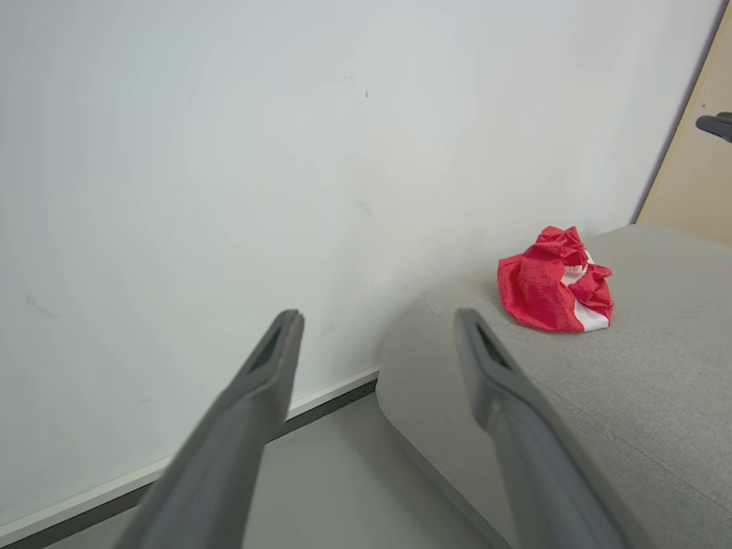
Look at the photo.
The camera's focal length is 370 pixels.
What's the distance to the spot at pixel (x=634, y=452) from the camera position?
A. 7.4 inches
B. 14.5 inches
B.
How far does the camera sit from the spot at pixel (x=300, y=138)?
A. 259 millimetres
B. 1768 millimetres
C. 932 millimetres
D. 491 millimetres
D.
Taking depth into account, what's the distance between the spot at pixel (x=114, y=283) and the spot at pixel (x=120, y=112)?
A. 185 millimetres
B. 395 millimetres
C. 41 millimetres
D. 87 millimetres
A.
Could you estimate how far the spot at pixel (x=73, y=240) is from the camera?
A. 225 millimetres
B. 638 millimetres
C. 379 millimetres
C.
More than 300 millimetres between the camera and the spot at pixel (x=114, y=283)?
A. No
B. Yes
B.
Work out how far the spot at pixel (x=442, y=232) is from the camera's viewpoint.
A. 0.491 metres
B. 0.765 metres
B.
